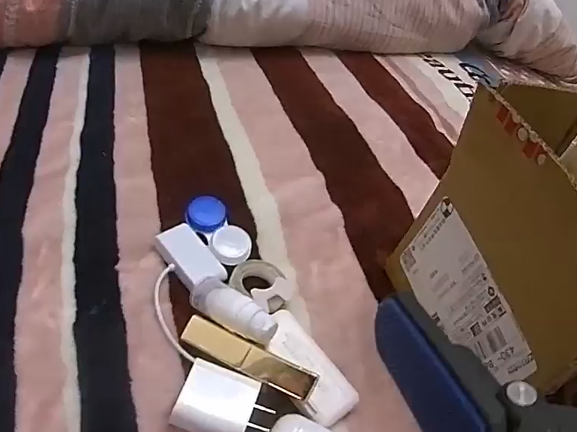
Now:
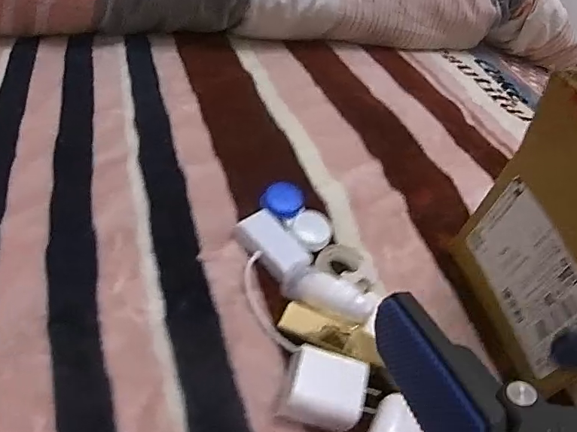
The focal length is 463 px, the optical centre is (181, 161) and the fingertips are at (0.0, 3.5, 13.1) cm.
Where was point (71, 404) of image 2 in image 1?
out of view
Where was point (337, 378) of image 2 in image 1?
[226, 394]
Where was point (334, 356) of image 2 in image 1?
[226, 373]
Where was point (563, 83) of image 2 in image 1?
[489, 98]
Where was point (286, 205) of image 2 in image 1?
[209, 219]
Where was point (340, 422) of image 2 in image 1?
out of view
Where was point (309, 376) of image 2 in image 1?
[198, 390]
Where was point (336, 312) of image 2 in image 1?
[237, 329]
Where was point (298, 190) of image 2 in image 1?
[222, 205]
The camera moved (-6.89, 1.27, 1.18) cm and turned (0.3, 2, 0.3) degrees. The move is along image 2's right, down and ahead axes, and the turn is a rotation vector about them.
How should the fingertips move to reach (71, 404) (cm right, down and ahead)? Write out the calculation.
Match in image 1: out of view, so can't triangulate
Depth by eye ≈ 21.8 cm
Right of the camera ≈ -5.9 cm
Down from the camera ≈ 13.0 cm
From the fingertips = (right, down, depth) − fingertips = (-5.9, 13.0, 21.8) − (0.0, 3.5, 13.1) = (-5.9, 9.5, 8.7) cm
Between the fingers? no
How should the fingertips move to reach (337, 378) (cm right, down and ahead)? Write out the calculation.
Match in image 1: (226, 394)
Lens distortion: too large to triangulate
Depth by eye ≈ 22.6 cm
Right of the camera ≈ 8.7 cm
Down from the camera ≈ 12.0 cm
From the fingertips = (right, down, depth) − fingertips = (8.7, 12.0, 22.6) − (0.0, 3.5, 13.1) = (8.7, 8.5, 9.5) cm
Between the fingers? no
